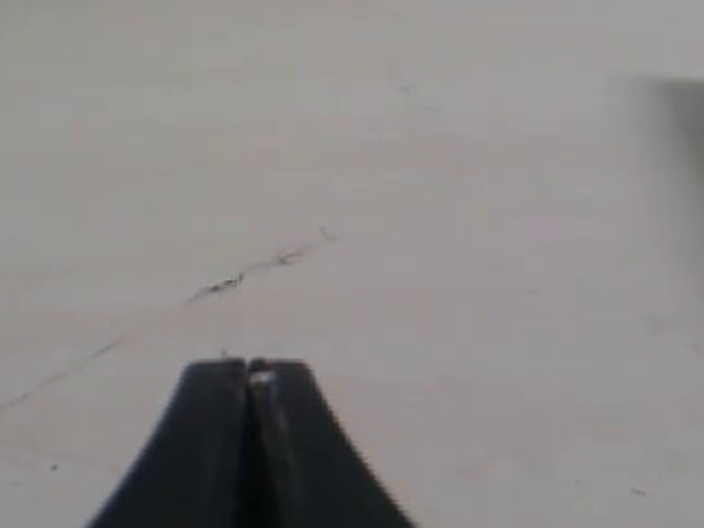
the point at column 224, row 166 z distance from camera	43.6 centimetres
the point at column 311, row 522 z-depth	8.5 centimetres
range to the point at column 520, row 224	41.4 centimetres
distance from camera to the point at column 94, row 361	35.2 centimetres
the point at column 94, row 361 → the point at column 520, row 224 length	16.7 centimetres
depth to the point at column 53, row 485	31.6 centimetres
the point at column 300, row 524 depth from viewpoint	8.5 centimetres
